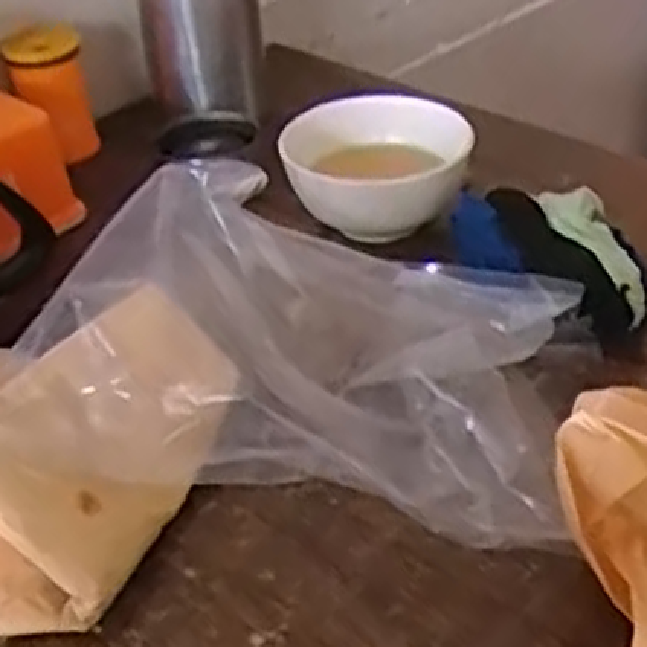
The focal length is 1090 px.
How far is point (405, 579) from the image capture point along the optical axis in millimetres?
428

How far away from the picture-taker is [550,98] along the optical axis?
1.230m

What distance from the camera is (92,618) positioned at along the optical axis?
1.344 ft

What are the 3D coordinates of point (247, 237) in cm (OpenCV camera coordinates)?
(-3.3, -3.8, 48.5)

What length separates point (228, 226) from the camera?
18.84 inches

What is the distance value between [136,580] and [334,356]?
0.460 ft

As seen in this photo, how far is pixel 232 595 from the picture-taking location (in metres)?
0.428

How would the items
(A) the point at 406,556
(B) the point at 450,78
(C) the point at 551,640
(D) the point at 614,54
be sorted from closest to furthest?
(C) the point at 551,640, (A) the point at 406,556, (B) the point at 450,78, (D) the point at 614,54

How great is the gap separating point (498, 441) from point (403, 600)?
0.073 metres

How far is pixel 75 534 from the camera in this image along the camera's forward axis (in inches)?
16.47

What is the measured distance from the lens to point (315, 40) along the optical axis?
93.2 cm

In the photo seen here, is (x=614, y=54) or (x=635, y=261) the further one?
(x=614, y=54)

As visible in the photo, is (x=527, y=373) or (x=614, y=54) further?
(x=614, y=54)

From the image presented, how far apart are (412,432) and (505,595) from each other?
0.239 ft

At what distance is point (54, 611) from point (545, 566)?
18.8 cm

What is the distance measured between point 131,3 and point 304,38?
0.235m

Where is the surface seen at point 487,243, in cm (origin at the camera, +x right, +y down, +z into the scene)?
(8.5, -4.2, 56.5)

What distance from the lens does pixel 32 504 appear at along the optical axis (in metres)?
0.418

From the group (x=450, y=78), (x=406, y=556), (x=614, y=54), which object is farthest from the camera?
(x=614, y=54)

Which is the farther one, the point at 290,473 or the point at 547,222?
the point at 547,222

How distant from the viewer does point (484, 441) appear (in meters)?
0.403

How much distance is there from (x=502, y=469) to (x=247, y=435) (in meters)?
0.106

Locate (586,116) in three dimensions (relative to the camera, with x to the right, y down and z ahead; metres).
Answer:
(0.316, -0.248, 1.296)
